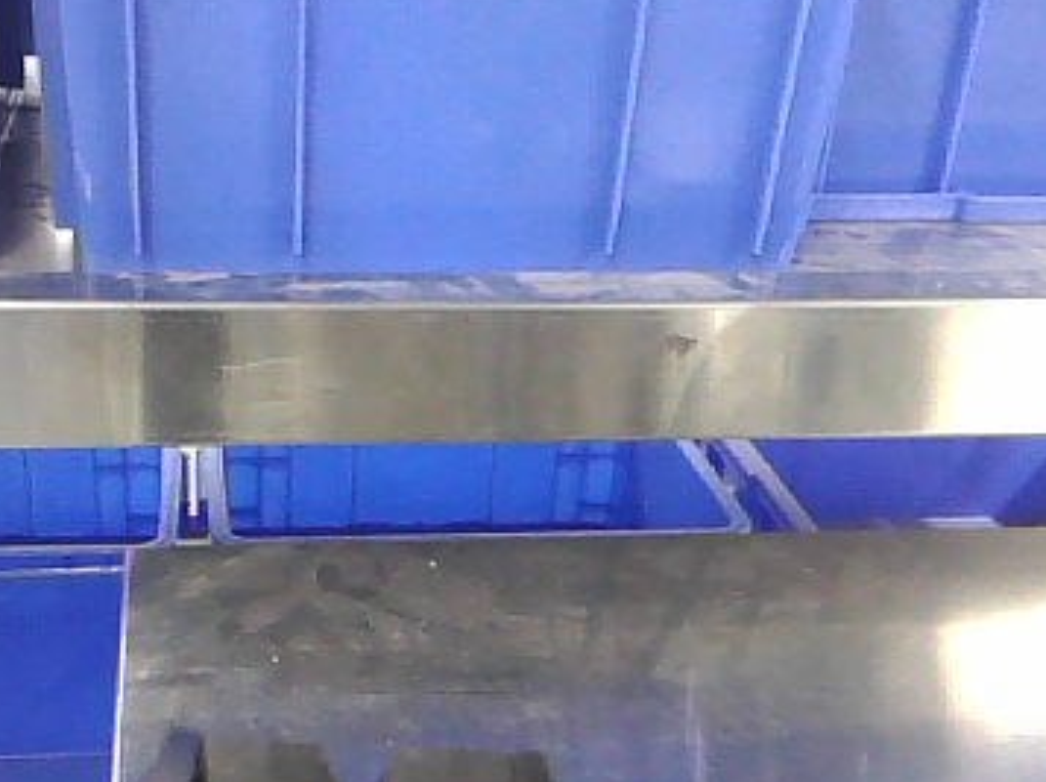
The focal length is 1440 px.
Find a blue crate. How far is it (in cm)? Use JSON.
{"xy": [329, 77], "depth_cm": 57.3}
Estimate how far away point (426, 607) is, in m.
0.558
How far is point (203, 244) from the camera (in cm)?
59.9
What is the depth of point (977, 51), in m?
0.692
